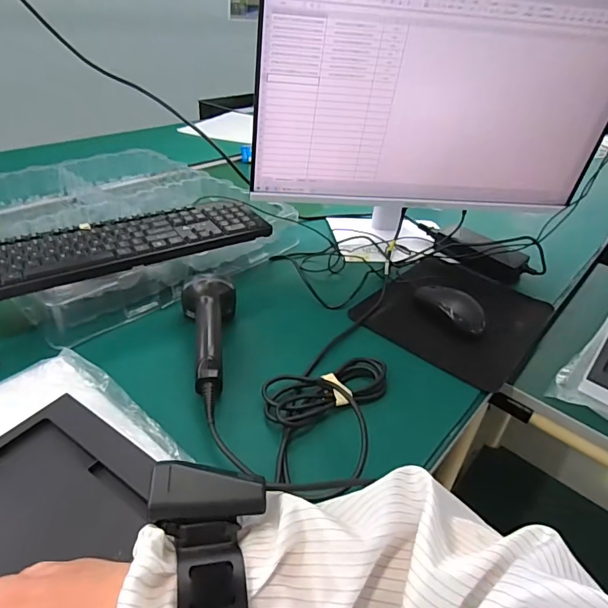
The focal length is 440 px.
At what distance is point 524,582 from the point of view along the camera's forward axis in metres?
0.214

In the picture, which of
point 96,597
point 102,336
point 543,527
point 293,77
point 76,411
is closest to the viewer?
point 96,597

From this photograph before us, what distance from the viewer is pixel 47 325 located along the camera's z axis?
51.6cm

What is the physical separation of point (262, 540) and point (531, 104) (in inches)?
26.47

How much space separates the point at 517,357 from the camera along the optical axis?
0.577 meters

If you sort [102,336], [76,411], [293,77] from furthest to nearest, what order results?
[293,77], [102,336], [76,411]

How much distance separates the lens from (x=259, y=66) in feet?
1.835

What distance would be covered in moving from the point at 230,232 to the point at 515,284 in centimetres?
48.2

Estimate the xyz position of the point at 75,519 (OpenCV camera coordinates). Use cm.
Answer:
(-17.2, 16.1, 32.8)

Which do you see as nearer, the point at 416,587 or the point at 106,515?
the point at 416,587

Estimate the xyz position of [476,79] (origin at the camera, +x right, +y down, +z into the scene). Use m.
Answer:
(0.239, -0.314, 0.614)

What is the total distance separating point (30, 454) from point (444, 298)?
0.522 meters

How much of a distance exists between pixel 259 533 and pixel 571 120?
703mm

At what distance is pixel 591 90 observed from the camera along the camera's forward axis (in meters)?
0.634

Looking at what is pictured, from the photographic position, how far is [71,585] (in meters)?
0.237

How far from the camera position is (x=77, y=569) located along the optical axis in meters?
0.253

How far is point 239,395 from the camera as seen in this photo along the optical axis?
0.481 meters

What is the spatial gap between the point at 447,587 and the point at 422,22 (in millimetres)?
596

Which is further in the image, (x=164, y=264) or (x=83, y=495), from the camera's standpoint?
(x=164, y=264)

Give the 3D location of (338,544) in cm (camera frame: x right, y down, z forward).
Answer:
(1.8, 12.9, 24.6)

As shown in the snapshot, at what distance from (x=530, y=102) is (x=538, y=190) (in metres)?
0.147

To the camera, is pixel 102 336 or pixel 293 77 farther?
pixel 293 77

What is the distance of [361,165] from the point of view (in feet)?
2.176
